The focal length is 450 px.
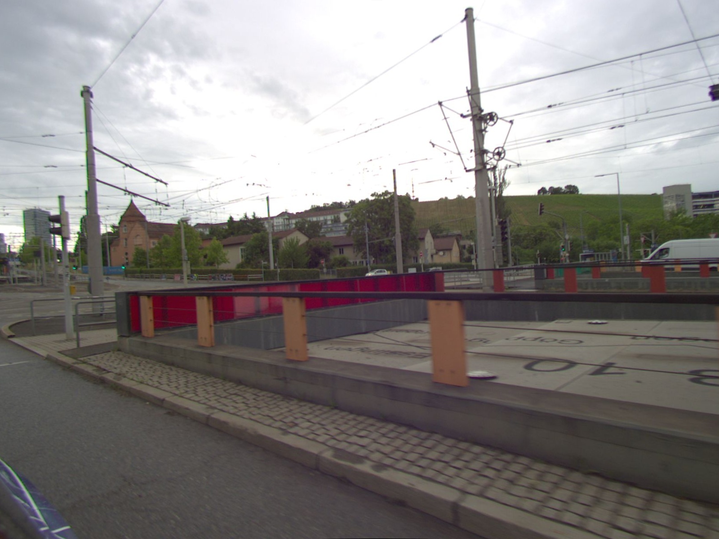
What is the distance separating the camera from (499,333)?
30.7 feet

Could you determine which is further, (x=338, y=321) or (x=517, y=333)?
(x=338, y=321)

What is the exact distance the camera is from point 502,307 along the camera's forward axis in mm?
12620

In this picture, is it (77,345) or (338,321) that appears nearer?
(77,345)

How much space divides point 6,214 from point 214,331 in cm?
2738

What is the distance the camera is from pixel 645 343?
258 inches

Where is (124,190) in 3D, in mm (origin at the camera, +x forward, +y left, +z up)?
(22887, 11682, 3846)

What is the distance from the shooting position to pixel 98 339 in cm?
1005

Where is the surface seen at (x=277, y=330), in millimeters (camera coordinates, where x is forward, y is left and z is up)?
(9923, 1778, -1301)

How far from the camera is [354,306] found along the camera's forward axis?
38.4ft

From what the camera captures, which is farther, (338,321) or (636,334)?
(338,321)

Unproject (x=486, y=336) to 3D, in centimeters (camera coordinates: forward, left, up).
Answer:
(895, -257, -132)

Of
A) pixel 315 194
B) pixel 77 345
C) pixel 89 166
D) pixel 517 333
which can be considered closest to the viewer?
pixel 517 333

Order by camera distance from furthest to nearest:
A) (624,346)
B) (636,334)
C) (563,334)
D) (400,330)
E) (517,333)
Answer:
(400,330) > (517,333) > (563,334) > (636,334) > (624,346)

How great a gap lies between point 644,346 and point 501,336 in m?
2.94

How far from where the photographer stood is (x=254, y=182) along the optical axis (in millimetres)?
21777

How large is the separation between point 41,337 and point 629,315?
45.4ft

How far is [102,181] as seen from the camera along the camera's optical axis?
68.2 feet

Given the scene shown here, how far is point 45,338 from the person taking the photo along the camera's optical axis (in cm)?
1052

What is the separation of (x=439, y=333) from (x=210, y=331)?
15.6 ft

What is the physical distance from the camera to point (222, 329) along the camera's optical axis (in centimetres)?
896

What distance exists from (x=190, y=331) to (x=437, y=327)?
5.84 metres

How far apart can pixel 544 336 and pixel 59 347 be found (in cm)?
927
